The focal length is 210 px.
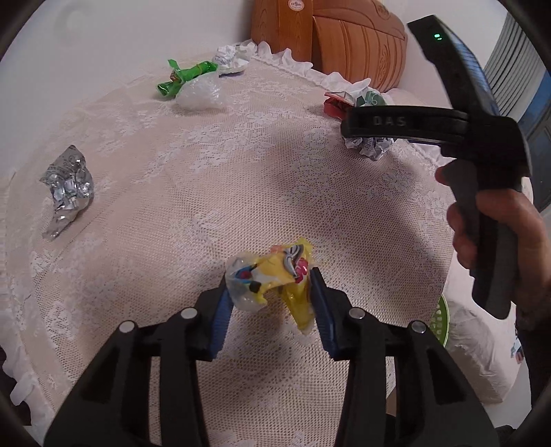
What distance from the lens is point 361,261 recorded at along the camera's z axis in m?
0.16

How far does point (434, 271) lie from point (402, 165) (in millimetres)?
138

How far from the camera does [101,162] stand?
7.29 inches

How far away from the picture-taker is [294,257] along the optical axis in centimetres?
11.3

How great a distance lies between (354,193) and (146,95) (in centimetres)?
34.2

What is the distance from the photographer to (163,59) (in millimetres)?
303

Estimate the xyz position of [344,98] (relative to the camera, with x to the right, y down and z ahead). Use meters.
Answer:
(0.093, -0.160, 0.225)

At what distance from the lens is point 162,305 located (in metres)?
0.13

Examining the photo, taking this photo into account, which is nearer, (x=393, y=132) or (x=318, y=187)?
(x=393, y=132)

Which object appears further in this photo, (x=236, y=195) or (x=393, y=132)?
(x=236, y=195)

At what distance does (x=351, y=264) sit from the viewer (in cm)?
15.8

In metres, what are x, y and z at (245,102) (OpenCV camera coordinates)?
(-0.036, -0.167, 0.255)

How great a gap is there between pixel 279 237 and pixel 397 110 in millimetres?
129

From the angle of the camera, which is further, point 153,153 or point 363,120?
point 153,153

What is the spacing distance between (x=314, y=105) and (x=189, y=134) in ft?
0.58

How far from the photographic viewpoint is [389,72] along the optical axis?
0.84m

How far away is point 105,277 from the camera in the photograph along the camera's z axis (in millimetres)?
131
